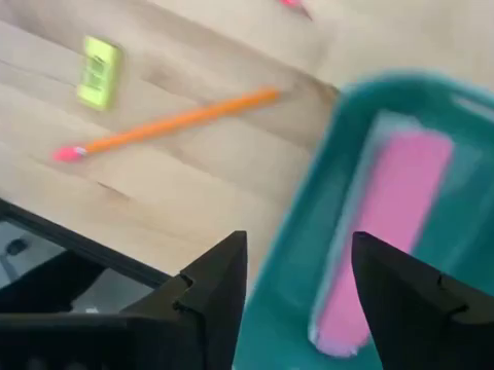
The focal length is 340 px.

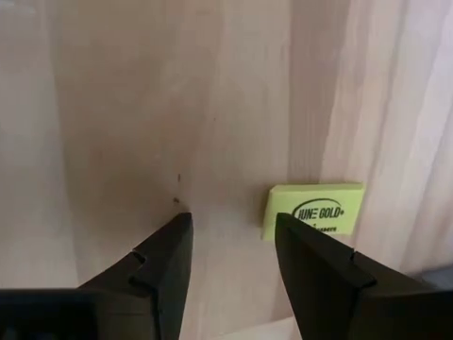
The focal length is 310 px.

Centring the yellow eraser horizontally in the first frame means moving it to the right.
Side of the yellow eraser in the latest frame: right.
